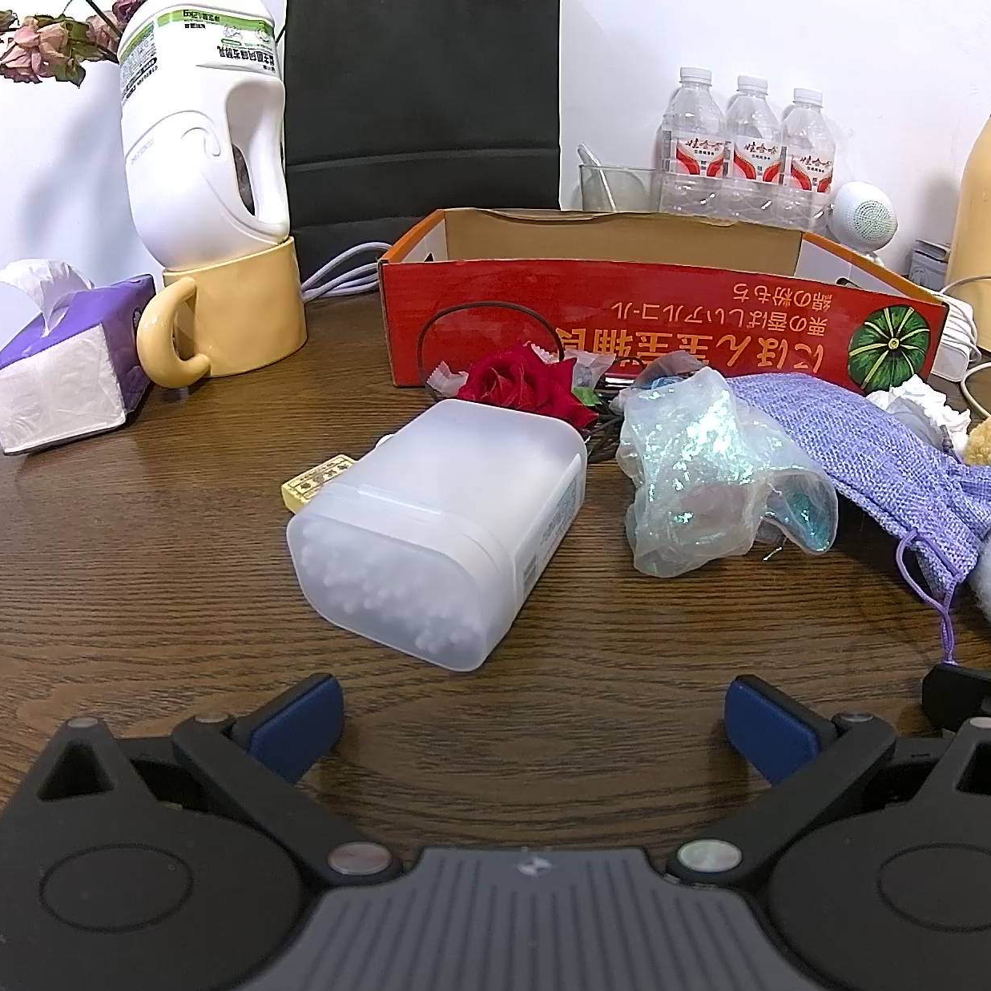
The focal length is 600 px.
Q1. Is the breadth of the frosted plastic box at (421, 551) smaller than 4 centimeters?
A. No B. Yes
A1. A

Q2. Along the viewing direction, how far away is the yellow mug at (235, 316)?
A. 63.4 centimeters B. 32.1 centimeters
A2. B

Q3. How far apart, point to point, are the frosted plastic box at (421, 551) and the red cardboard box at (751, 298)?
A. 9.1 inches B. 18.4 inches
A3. A

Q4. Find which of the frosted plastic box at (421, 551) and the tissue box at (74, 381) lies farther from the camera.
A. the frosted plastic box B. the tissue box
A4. B

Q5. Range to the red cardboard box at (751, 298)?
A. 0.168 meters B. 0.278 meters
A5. B

